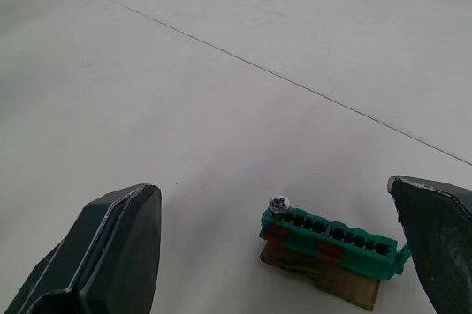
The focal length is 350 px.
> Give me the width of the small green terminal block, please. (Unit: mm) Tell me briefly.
I'd say 14 mm.
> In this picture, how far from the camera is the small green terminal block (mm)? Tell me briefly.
Maybe 111 mm.
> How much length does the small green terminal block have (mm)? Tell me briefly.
Somewhere around 47 mm.
